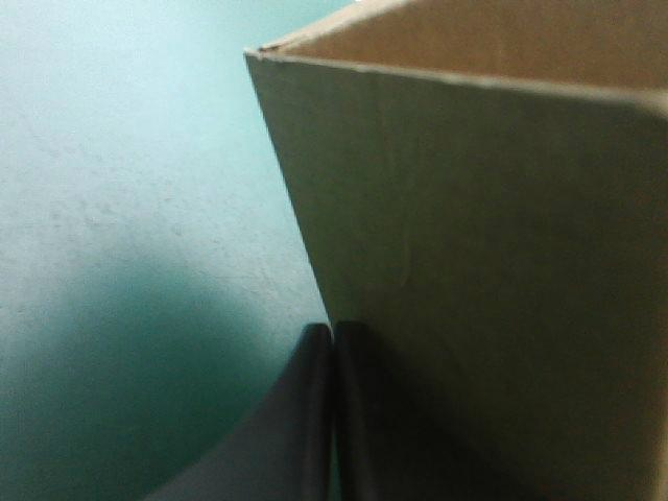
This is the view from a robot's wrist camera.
[request] Checking: how far is point [318, 403] from my camera right now?
[reply] 3.3 in
[request] Which is nearer to the camera, would you say: point [74, 343] or point [301, 265]?
[reply] Point [74, 343]
[request] In three-dimensional space, how far apart are point [74, 343] and point [301, 265]?
[reply] 8.1 in
